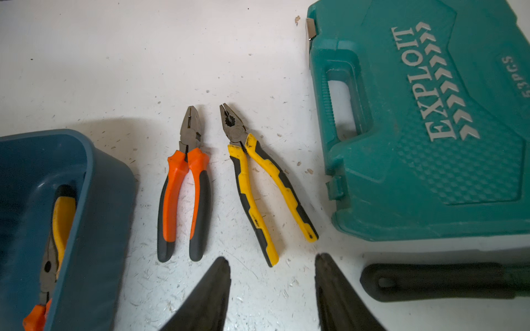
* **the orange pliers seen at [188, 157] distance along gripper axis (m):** 0.13
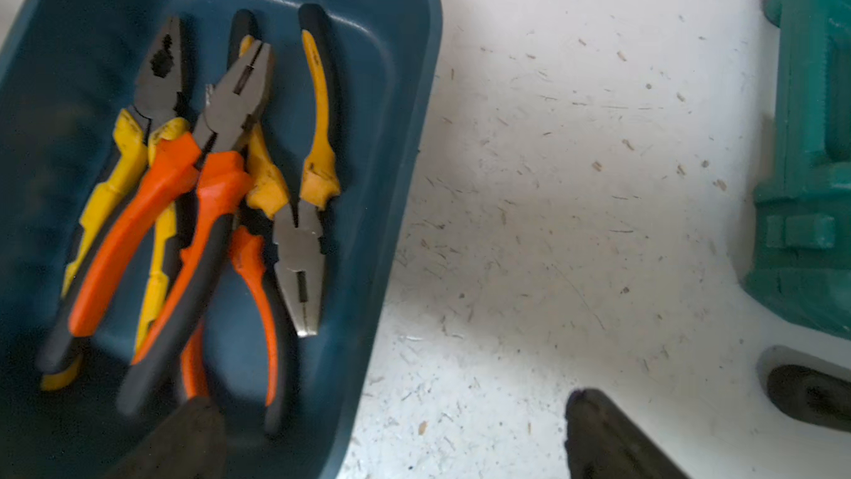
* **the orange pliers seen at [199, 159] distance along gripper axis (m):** 0.13
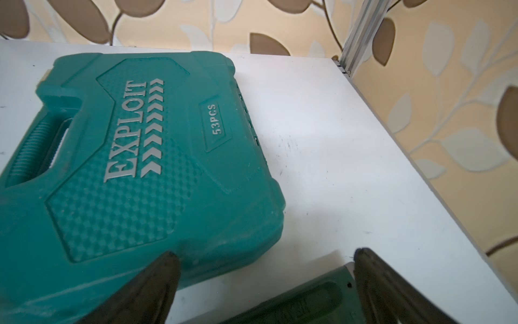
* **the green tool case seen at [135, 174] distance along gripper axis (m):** 0.05
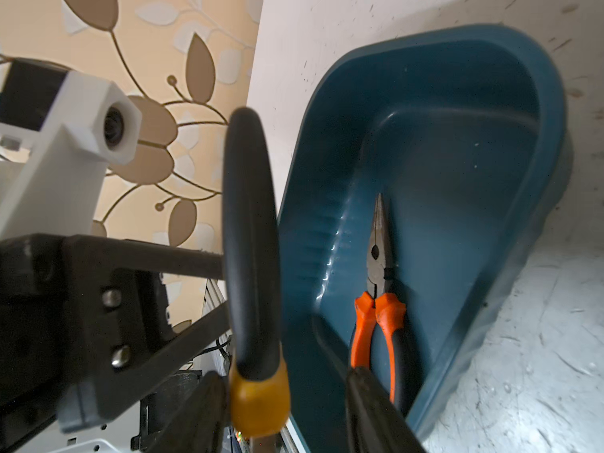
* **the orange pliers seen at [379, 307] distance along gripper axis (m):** 0.09
